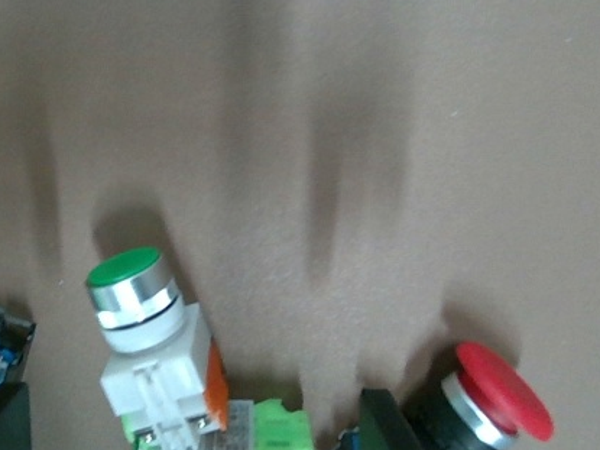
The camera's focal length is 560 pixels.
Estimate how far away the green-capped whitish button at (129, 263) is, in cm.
17.0
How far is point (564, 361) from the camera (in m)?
0.203
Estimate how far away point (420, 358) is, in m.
0.205
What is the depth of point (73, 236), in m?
0.197
